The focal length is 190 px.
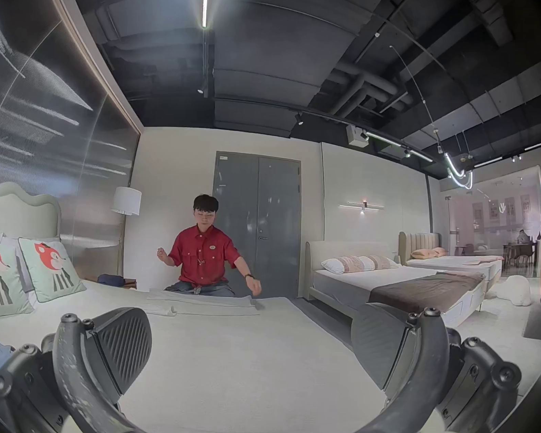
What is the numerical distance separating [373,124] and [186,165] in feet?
13.489

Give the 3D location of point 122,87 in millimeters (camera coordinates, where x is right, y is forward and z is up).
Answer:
(-2778, 2453, 2548)

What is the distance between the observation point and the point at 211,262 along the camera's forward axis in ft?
4.917

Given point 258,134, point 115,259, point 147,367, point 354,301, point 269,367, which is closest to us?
point 147,367

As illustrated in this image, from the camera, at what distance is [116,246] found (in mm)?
2110

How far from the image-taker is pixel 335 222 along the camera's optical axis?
3.321 m

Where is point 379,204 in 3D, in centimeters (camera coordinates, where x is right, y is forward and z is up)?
(227.1, 363.9, 23.9)

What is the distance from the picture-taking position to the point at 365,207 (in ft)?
11.522

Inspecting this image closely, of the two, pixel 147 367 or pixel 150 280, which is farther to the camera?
pixel 150 280

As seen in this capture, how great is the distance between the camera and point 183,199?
8.967 feet

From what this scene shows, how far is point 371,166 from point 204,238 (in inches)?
145.08

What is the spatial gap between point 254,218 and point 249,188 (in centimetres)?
48.4

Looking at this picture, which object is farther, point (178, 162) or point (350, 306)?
point (178, 162)

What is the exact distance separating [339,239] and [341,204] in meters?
0.623

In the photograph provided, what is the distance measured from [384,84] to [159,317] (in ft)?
13.530

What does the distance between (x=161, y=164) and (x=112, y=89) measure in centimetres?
144.4

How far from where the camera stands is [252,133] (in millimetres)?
3170

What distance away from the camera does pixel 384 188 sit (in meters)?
3.733

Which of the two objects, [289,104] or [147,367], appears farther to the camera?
[289,104]

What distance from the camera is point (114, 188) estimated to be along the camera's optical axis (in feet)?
6.756

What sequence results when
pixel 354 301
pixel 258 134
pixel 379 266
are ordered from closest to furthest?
pixel 354 301 → pixel 379 266 → pixel 258 134

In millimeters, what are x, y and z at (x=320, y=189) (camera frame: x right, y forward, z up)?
(886, 3346, 472)

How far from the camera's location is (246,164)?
121.14 inches
